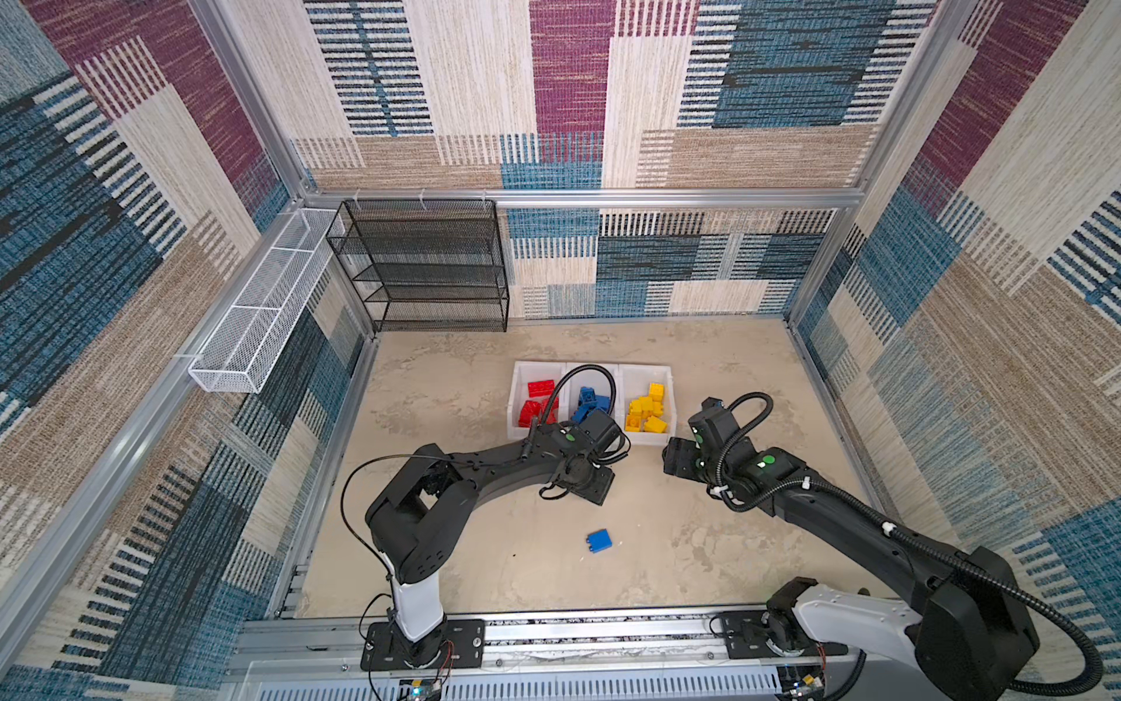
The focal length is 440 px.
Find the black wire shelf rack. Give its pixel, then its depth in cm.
(417, 265), 111.8 cm
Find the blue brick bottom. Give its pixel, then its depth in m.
(598, 541), 0.852 m
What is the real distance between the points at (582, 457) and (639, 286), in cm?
65.7
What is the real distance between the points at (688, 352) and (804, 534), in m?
0.492
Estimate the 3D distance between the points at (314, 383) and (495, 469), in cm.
68.1
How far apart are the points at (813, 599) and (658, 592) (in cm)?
26.3
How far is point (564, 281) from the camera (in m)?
1.173
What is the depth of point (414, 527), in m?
0.481
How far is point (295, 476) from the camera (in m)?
0.920
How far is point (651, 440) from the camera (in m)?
0.957
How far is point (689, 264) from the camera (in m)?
1.141
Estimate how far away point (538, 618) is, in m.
0.785
